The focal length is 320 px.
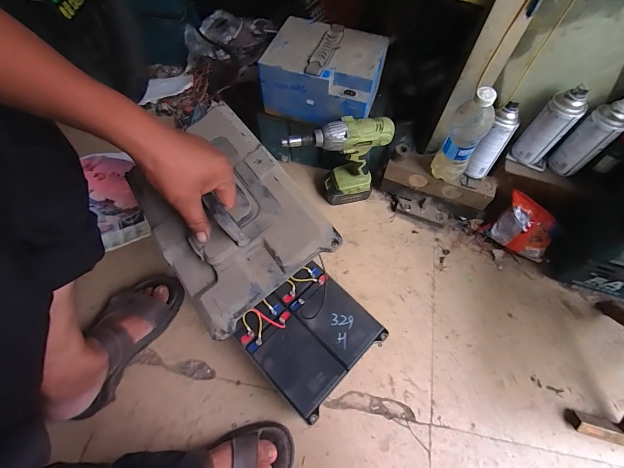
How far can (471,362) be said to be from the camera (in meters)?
0.646

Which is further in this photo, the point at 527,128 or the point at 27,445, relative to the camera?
the point at 527,128

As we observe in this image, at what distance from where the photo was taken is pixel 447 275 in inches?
28.77

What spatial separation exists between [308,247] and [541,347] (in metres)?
0.592

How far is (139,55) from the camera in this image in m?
0.966

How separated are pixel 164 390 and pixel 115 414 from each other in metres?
0.088

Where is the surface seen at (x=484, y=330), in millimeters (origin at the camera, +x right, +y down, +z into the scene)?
(367, 202, 679)

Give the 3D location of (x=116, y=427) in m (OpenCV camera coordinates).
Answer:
(-0.352, 0.347, 0.594)

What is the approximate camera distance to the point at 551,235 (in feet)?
2.395

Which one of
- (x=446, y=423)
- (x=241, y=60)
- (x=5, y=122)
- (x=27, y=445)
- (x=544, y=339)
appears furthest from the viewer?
(x=241, y=60)

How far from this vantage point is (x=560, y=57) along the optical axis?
53.4cm

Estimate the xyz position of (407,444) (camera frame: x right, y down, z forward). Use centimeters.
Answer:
(17.2, 37.7, 58.4)

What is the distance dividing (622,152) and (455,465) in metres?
0.669

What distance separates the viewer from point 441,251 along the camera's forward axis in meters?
0.755

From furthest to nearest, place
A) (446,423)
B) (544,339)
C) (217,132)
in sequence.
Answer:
(544,339) → (446,423) → (217,132)

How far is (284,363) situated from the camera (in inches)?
21.67

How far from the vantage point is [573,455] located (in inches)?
22.89

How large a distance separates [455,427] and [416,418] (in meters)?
0.072

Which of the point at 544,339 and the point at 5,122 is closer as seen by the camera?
the point at 5,122

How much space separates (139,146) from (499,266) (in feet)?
2.506

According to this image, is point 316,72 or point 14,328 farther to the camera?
point 316,72

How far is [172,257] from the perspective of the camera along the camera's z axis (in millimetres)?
446

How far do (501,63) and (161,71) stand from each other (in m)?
0.954
